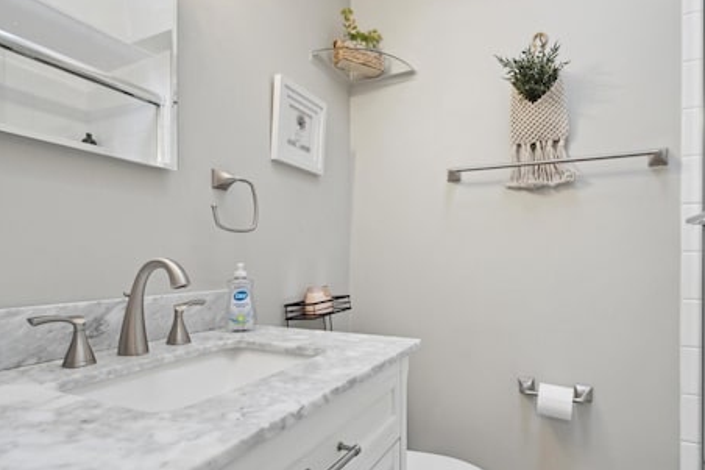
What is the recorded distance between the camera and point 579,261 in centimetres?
150

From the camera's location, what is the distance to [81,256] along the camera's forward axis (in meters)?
0.97

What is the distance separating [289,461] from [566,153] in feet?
4.66

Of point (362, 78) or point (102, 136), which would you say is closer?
point (102, 136)

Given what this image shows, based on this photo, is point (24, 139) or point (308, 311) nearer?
point (24, 139)

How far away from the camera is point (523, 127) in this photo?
154 cm

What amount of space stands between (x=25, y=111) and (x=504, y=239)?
4.79 feet

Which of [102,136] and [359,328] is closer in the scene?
[102,136]

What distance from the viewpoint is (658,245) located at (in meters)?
1.38

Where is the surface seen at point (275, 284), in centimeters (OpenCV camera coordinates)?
(-27, 18, 153)

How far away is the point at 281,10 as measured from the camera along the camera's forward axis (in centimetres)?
163

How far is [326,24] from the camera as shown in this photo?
1.89 m

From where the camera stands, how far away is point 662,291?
136 centimetres

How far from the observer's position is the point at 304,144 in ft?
5.52

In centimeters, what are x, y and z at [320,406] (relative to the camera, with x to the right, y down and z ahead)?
(-5, 26, 64)

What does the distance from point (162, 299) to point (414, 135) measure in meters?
1.22

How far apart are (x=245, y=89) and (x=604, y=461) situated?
1772 millimetres

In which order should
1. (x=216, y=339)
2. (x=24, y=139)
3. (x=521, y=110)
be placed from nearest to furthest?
(x=24, y=139)
(x=216, y=339)
(x=521, y=110)

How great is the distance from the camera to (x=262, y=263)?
1483mm

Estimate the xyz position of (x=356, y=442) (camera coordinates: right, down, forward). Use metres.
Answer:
(0.01, 0.41, 0.81)

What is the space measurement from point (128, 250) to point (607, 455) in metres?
1.65

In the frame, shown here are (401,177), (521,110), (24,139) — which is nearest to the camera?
(24,139)

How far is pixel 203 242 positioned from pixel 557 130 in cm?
125
